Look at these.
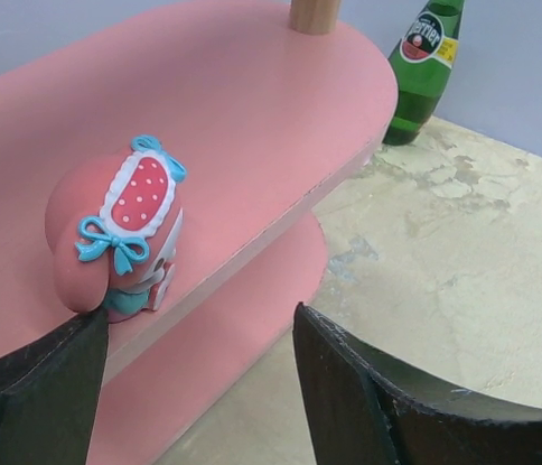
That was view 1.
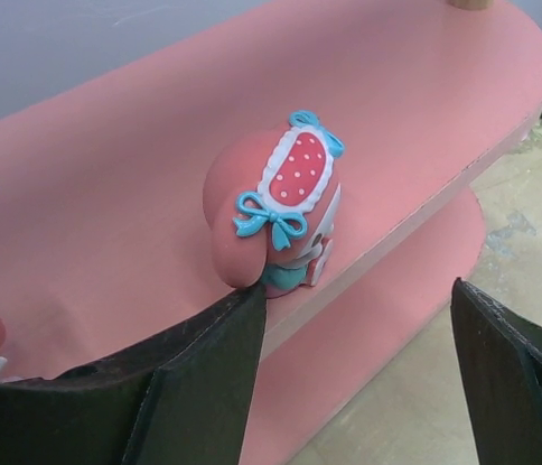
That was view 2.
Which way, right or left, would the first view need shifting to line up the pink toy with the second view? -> right
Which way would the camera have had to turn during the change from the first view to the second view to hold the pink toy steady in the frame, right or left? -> right
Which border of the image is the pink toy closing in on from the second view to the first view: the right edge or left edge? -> left edge
